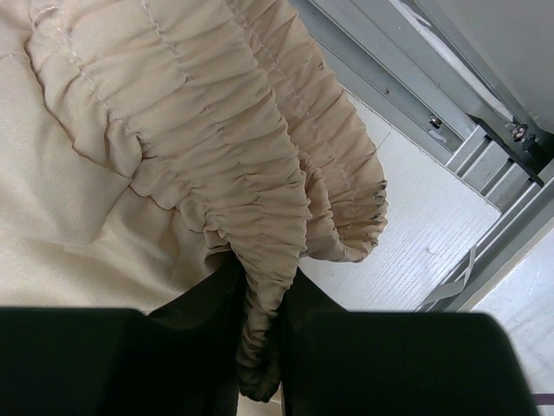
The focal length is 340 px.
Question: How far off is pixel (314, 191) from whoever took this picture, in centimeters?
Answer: Approximately 12.9 cm.

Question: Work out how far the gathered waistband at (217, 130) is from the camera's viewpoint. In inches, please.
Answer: Approximately 4.1 in.

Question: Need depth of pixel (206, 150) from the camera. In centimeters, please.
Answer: Approximately 10.6 cm.

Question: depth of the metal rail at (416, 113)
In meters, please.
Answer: Approximately 0.170 m.

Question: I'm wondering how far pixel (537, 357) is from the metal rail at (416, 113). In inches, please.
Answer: Approximately 12.1 in.

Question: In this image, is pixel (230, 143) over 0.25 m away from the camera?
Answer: No.

